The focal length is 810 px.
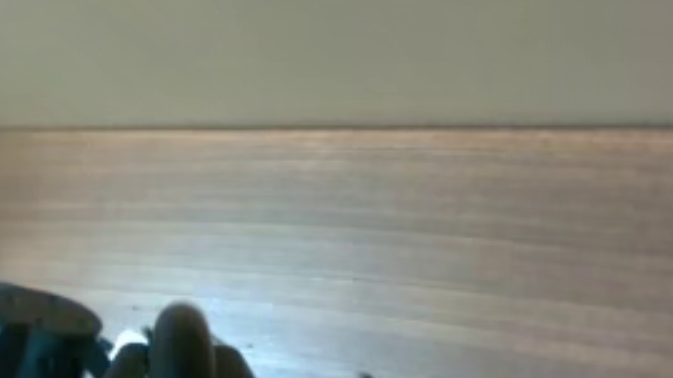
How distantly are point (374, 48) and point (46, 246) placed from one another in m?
0.415

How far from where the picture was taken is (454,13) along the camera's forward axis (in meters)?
0.574

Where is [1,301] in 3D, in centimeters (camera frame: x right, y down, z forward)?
(-16.0, 5.5, 37.5)

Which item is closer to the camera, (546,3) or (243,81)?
(546,3)

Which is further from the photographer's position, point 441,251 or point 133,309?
point 133,309

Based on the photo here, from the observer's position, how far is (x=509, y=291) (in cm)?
62.1

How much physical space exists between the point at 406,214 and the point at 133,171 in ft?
0.987

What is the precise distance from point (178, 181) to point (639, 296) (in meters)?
0.412

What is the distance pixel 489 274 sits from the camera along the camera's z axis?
2.075 ft

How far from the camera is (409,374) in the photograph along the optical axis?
62.0 centimetres

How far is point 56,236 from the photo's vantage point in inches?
32.33

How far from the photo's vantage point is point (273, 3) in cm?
60.5

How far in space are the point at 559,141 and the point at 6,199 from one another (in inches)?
23.08

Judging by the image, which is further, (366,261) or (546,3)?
(366,261)

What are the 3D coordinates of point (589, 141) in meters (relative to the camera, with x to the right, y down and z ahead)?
(0.185, -0.038, 0.653)

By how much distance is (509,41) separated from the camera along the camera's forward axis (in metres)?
0.588

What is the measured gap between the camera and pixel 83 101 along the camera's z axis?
83.1cm

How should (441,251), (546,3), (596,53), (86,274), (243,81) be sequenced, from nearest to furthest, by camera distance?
(546,3) → (596,53) → (441,251) → (243,81) → (86,274)

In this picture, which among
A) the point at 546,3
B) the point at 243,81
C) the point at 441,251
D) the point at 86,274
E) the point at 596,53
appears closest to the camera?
the point at 546,3

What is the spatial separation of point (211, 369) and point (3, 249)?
837mm

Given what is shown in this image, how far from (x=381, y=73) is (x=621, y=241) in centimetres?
20.7

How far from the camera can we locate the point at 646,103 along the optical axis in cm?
62.0

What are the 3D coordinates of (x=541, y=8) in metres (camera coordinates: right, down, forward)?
(0.131, -0.119, 0.551)
